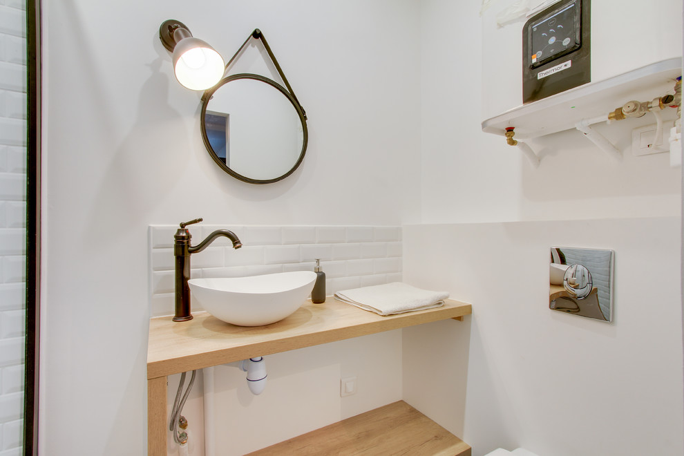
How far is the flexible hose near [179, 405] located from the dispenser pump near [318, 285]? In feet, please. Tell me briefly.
My estimate is 1.8 feet.

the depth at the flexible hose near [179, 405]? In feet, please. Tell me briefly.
Maybe 3.6 feet.

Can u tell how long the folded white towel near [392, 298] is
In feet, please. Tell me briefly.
That's around 1.3 feet.

